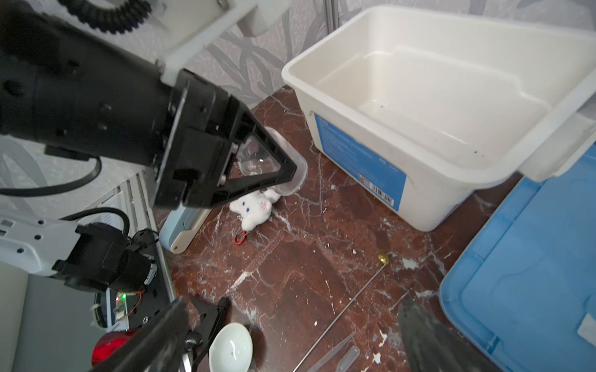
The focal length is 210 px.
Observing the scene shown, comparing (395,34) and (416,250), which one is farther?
(395,34)

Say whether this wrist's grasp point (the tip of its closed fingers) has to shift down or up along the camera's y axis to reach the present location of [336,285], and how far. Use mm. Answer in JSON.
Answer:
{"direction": "down", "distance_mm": 90}

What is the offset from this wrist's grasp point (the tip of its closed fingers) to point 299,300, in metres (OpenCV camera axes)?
(0.016, 0.112, 0.228)

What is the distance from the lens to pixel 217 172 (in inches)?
4.83

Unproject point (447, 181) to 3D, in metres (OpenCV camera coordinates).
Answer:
(0.139, -0.005, 0.185)

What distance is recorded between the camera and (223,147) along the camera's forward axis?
0.387 ft

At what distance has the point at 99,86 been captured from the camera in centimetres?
9.8

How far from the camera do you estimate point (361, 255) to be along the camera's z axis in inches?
13.02

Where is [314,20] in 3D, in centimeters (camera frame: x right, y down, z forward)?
(7.7, -49.2, 66.1)

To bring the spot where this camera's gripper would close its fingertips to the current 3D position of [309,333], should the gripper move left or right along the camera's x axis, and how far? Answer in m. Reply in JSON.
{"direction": "right", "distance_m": 0.029}

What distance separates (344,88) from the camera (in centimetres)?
44.2

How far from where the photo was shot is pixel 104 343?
0.309 metres

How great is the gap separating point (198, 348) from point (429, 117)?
21.42 inches

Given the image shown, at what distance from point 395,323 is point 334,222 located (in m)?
0.158

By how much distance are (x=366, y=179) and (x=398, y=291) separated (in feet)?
0.531

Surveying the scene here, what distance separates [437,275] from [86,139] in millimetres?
383

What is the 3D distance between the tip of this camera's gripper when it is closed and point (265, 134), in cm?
9.9

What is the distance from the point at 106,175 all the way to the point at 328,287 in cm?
64.5

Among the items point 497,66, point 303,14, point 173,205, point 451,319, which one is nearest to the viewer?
point 173,205

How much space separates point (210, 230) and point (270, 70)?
502 millimetres

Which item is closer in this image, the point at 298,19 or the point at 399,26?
the point at 399,26

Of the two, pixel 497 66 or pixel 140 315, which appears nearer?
pixel 497 66

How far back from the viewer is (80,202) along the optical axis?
577 millimetres

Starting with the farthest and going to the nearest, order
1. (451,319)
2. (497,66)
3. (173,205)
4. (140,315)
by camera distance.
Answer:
(140,315)
(497,66)
(451,319)
(173,205)

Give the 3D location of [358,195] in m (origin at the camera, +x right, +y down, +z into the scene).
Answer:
(0.125, 0.015, 0.387)

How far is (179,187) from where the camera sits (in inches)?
4.39

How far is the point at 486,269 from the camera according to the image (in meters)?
0.276
